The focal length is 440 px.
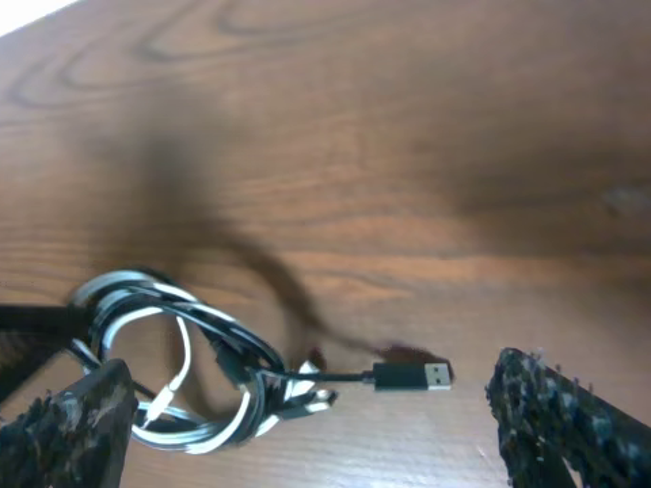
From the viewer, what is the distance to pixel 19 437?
66mm

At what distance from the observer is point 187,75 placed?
0.38 m

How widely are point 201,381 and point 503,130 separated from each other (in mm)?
248

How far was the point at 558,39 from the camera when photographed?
0.855ft

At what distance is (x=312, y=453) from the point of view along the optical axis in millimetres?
255

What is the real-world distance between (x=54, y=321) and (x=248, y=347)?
0.342ft

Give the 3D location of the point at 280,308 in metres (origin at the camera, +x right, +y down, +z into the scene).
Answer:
(-0.030, 0.042, 0.286)

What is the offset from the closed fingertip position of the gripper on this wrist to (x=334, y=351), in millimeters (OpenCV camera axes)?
(10, 30, 170)

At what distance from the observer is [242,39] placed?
1.179 ft

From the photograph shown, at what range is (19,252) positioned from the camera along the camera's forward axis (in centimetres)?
40.6

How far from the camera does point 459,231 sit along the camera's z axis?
0.836ft

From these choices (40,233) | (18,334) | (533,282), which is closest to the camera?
(18,334)

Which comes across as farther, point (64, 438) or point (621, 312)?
point (621, 312)

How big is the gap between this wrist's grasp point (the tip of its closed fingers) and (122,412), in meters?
0.04

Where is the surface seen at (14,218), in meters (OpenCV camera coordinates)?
(-0.313, -0.025, 0.422)

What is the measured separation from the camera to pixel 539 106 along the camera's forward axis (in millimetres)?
255

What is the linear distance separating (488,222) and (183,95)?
0.887 feet

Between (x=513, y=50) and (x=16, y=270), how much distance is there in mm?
450

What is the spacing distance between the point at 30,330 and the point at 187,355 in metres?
0.11

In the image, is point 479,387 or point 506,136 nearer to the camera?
point 479,387

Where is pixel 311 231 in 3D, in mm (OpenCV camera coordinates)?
(-10, -9, 291)

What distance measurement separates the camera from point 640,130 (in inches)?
9.16

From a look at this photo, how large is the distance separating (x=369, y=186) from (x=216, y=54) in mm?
193

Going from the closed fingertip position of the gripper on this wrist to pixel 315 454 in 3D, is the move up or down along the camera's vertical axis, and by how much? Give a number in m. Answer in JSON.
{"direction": "down", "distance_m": 0.088}

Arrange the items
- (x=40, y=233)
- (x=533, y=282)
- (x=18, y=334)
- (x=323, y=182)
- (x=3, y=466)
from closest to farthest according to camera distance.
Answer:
(x=3, y=466), (x=18, y=334), (x=533, y=282), (x=323, y=182), (x=40, y=233)

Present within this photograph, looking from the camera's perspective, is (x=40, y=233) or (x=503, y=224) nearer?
(x=503, y=224)

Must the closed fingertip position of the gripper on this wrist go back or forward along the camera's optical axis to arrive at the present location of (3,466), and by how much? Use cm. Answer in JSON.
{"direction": "back", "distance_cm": 3.3}
